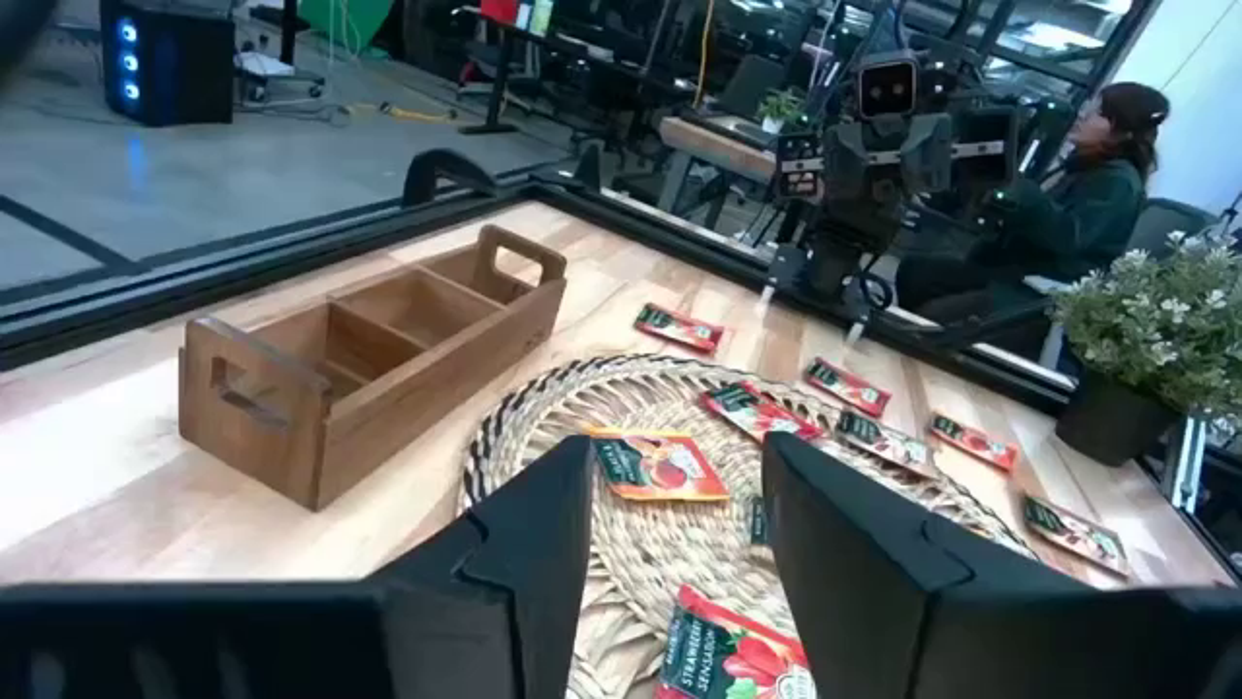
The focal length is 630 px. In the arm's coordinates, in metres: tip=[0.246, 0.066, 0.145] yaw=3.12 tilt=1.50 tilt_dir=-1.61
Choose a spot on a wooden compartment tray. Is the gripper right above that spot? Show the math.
Wooden compartment tray: at (313, 391)
Where the gripper would land: below the image
Gap right in the image: about -0.112 m
Gap up in the image: about 0.131 m
Image right, in the arm's axes = (cos(yaw), sin(yaw)) = (cos(3.12), sin(3.12)) = (-1.000, 0.022)
Image up, in the arm's axes = (-sin(yaw), cos(yaw)) = (-0.022, -1.000)
Move = gap right * image right + gap up * image up = -0.112 * (-1.000, 0.022) + 0.131 * (-0.022, -1.000) = (0.109, -0.133) m
New position = tip + move = (0.246, 0.066) + (0.109, -0.133) = (0.355, -0.067) m
Length of the move = sqrt(0.109^2 + (-0.133)^2) = 0.172 m
Lined up (within 0.02 m)? 0.172 >= 0.02, so no
